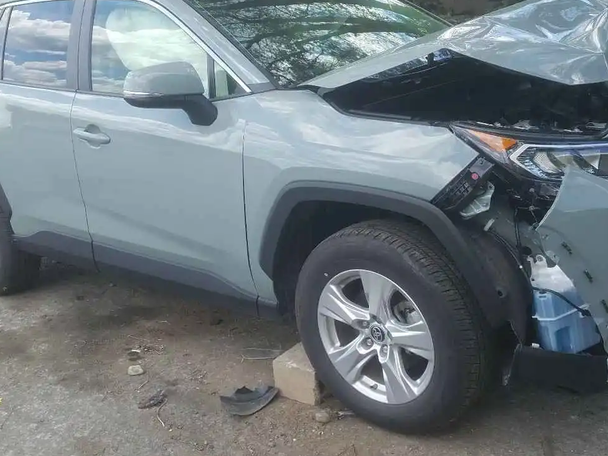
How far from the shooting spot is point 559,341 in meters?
3.15

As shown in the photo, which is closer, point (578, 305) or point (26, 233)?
point (578, 305)

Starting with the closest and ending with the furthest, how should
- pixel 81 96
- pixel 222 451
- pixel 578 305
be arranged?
pixel 578 305 → pixel 222 451 → pixel 81 96

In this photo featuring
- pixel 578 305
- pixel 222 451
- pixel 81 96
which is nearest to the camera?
pixel 578 305

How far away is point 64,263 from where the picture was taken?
494 centimetres

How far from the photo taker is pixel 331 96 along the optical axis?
367cm

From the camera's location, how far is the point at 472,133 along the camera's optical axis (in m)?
3.22

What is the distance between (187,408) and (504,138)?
1.93m

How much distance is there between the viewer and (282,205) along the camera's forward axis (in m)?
3.66

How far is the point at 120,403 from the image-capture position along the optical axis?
412cm

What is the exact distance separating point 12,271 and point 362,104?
8.79ft

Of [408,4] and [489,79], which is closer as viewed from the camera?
[489,79]

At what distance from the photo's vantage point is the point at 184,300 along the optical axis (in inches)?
204

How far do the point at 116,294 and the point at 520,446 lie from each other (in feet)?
9.60

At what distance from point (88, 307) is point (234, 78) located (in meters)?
2.13

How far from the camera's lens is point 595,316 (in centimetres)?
305

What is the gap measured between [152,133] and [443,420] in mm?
1872

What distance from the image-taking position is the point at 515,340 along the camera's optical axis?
341 cm

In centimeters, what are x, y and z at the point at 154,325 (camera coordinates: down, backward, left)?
(56, -500, 87)

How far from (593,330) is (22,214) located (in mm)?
3327

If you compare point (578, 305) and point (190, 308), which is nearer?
point (578, 305)

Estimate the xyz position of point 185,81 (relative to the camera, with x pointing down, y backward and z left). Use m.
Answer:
(-0.65, -3.77, 0.53)

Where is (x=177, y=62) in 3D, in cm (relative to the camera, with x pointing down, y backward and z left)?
(-80, -411, 61)
